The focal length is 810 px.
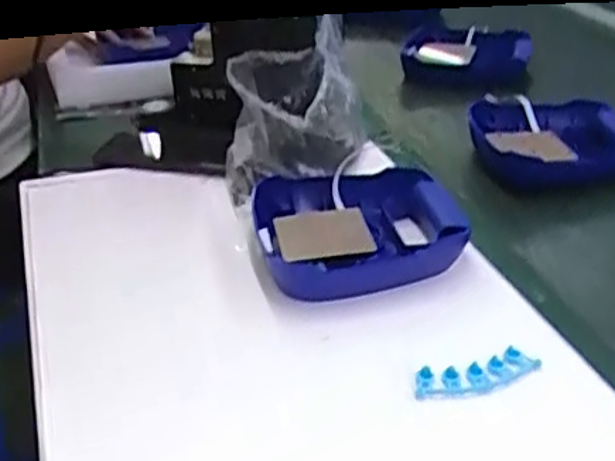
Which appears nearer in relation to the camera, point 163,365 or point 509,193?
point 509,193

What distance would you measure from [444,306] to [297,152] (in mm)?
233

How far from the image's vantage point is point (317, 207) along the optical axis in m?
0.784

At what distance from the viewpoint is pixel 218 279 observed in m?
1.136

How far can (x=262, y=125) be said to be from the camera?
2.754ft

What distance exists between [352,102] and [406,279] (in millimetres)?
208

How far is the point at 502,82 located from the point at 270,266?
65.4cm

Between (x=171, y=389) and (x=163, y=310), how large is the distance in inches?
8.96

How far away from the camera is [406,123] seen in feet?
3.306

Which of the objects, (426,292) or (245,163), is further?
(245,163)

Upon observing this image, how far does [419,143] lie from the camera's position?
1019 millimetres

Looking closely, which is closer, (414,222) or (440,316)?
(440,316)

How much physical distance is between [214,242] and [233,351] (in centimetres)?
26.8

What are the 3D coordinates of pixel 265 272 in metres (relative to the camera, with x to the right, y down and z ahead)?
(-0.037, 0.036, 0.706)

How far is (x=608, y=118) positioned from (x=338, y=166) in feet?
1.131

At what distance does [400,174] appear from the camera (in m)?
0.786

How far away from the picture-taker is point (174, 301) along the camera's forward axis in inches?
45.57

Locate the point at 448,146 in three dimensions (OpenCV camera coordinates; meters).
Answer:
(0.169, -0.101, 0.968)

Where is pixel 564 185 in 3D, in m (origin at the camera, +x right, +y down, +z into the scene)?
(0.273, -0.047, 0.856)

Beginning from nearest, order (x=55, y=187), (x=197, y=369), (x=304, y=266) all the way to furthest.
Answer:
(x=304, y=266) → (x=55, y=187) → (x=197, y=369)

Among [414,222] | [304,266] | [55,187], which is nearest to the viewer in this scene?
[304,266]

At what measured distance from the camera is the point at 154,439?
1.524 meters

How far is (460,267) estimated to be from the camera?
27.40 inches
